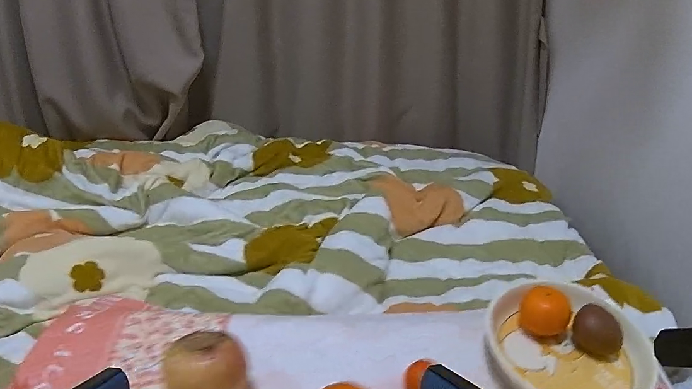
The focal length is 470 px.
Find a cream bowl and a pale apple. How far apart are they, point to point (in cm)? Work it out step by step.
Cream bowl: pixel (645, 362), depth ≈ 37.2 cm
Pale apple: pixel (206, 371), depth ≈ 36.2 cm
Offset across the image ≈ 44.1 cm
Depth offset = 37.2 − 36.2 = 1.0 cm
Distance = √(offset across the image² + depth offset²) = √(44.1² + 1.0²) = 44.1 cm
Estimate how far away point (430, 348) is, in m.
0.452
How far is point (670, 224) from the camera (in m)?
0.768
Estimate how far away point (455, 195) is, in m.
1.064
